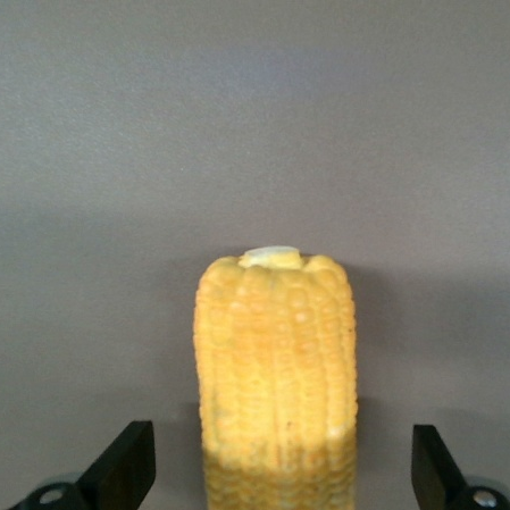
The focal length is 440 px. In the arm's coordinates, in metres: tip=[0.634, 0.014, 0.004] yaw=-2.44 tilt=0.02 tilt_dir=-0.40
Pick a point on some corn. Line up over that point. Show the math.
Corn: pixel (274, 337)
Where the gripper would land: (287, 434)
Error right in the image: about 0.000 m
Error up in the image: about 0.046 m
Image right, in the arm's axes = (cos(yaw), sin(yaw)) = (cos(-2.44), sin(-2.44)) = (-0.764, -0.645)
Image up, in the arm's axes = (-sin(yaw), cos(yaw)) = (0.645, -0.764)
Move = error right * image right + error up * image up = 0.000 * (-0.764, -0.645) + 0.046 * (0.645, -0.764) = (0.030, -0.035) m
Goal = tip + move = (0.634, 0.014) + (0.030, -0.035) = (0.664, -0.021) m
Distance to move = sqrt(0.030^2 + (-0.035)^2) = 0.046 m
Lined up already (within 0.02 m)? 0.046 >= 0.02, so no
